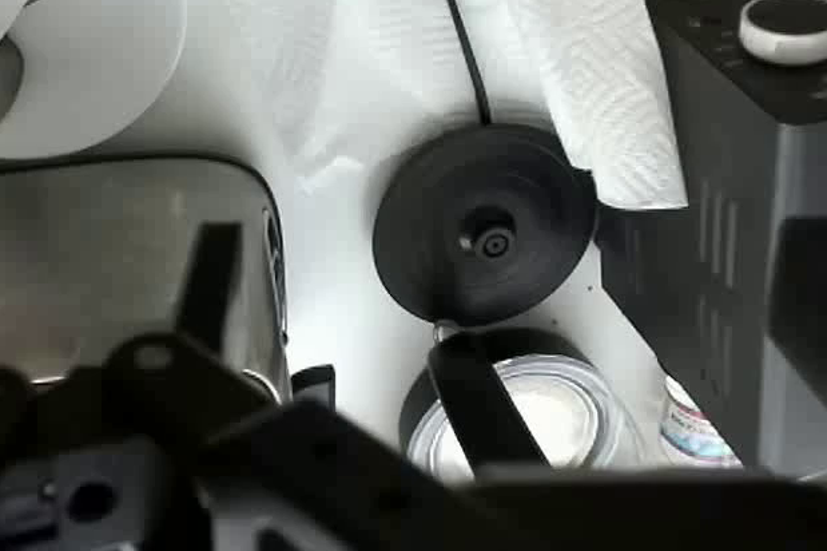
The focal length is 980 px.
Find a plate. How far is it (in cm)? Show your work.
Location: (98, 35)
Edge pixels: (33, 5), (108, 138)
Span in the image = sqrt((108 - 33)^2 + (138 - 5)^2) = 153 px
Real span: about 8.1 cm
Distance = focal length * real span / span in the image = 980 * 8.1 / 153 = 51.9 cm
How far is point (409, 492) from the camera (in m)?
0.09
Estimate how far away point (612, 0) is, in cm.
47.1
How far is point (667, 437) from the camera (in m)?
0.71
